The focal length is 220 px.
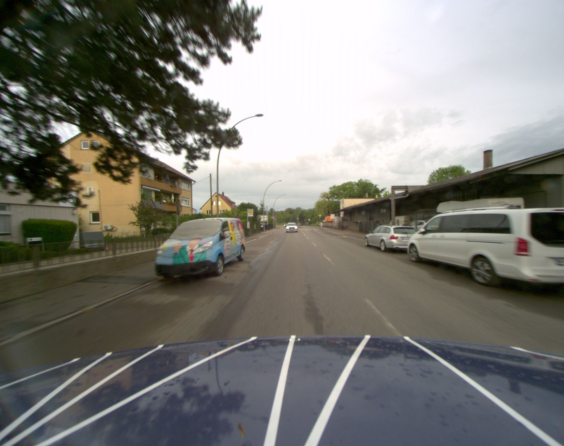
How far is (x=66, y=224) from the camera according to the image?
15731 millimetres

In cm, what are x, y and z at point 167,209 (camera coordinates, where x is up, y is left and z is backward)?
(180, 1551, -3099)

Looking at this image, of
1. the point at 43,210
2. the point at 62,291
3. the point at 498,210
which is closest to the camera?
the point at 62,291

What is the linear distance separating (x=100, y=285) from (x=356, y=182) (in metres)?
70.3

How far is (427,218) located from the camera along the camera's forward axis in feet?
67.6

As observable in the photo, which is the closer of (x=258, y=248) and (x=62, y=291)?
(x=62, y=291)

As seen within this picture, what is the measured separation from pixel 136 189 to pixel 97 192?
4297mm

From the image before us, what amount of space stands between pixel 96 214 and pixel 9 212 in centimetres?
1414

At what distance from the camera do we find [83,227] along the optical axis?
25.8 m

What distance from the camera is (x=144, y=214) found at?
23542mm

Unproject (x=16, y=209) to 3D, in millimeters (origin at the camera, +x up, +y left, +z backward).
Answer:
(846, 16333, -14556)

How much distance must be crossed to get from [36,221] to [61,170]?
37.6 feet

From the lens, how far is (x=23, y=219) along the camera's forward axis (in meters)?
14.9

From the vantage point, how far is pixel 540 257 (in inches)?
159

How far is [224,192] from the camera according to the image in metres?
74.5

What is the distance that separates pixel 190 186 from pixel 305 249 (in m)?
31.6

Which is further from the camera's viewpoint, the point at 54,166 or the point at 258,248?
the point at 258,248

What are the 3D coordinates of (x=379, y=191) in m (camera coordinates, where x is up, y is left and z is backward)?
(9.25, -29.32, -64.41)

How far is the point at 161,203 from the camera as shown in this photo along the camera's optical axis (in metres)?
29.5

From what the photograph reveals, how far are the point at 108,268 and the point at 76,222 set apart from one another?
15280mm

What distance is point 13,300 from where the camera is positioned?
4989 mm

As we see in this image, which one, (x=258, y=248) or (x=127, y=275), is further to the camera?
(x=258, y=248)

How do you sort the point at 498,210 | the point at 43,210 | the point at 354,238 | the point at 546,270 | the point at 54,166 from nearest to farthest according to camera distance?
the point at 546,270 < the point at 54,166 < the point at 498,210 < the point at 43,210 < the point at 354,238
